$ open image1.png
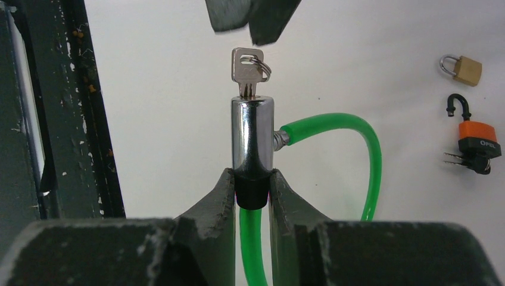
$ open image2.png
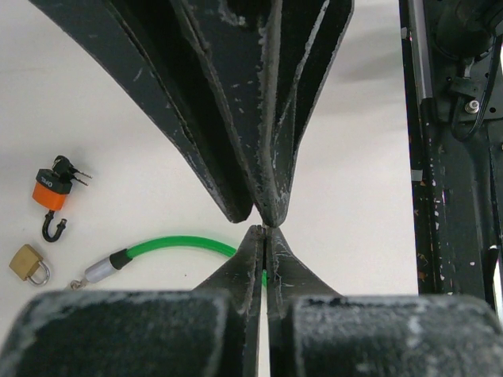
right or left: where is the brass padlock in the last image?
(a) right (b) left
b
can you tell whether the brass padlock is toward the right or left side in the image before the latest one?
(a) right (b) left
a
